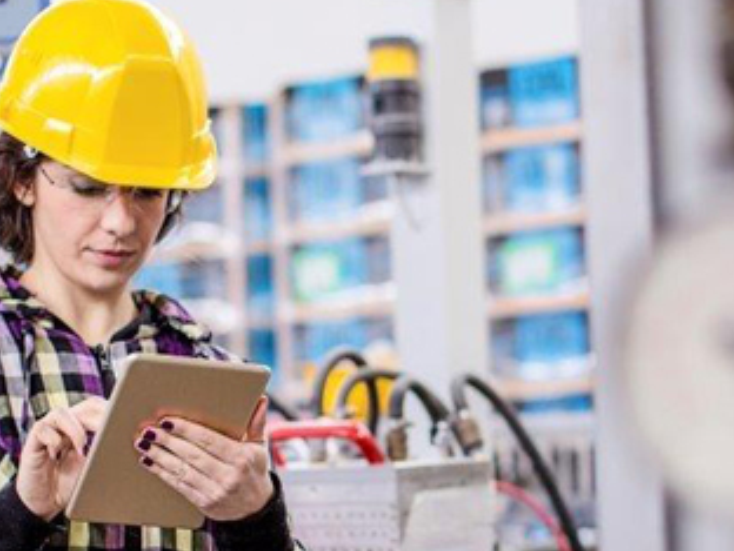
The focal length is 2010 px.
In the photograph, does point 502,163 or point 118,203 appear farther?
point 502,163

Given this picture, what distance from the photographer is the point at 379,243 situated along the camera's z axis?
8.57 meters

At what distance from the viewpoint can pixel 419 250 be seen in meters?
3.58

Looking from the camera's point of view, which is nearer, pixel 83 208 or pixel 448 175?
pixel 83 208

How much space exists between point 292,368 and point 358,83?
1344mm

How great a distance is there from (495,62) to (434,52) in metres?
4.86

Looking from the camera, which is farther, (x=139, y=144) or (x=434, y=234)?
(x=434, y=234)

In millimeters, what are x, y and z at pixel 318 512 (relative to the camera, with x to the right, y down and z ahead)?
(-71, 346, 2947)

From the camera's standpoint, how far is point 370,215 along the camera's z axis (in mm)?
8545

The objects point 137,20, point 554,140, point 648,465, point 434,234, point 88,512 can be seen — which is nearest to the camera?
point 648,465

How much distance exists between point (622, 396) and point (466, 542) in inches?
88.4

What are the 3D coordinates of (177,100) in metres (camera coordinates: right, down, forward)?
(-0.18, -0.17, 1.97)

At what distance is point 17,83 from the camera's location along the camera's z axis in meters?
1.93

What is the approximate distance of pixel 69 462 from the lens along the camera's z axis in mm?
1696

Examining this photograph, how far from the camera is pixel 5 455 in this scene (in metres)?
1.79

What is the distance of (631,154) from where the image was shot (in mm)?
793

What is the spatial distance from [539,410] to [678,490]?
769 cm

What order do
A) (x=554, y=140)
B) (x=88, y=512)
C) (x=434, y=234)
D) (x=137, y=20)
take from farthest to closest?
1. (x=554, y=140)
2. (x=434, y=234)
3. (x=137, y=20)
4. (x=88, y=512)

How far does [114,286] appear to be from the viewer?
187 centimetres

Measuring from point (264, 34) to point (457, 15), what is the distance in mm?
6404

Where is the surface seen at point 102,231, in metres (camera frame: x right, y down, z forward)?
(-0.24, -0.04, 1.84)

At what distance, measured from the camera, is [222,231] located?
9.27 meters

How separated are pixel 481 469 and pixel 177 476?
4.34ft
